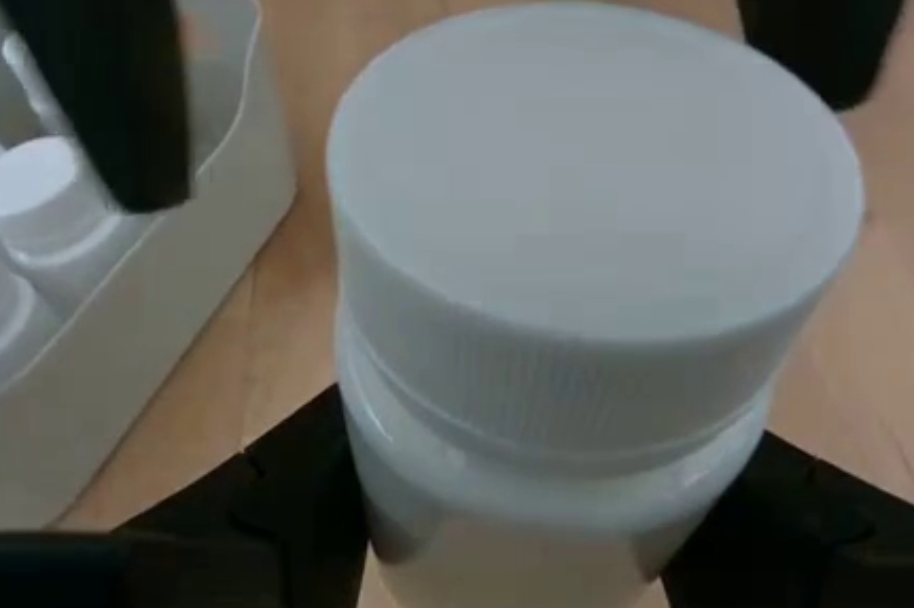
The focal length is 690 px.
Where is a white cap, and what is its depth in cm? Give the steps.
Pixel: (594, 176)
Opposite edges: (338, 231), (855, 231)
Apparent span = 855 - 338 = 517 px
True span: about 3.8 cm
Distance from the camera = focal length * true span / apparent span = 690 * 3.8 / 517 = 5.1 cm
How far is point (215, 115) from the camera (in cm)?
29.0
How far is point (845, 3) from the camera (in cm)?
6.7
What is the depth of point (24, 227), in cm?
20.3
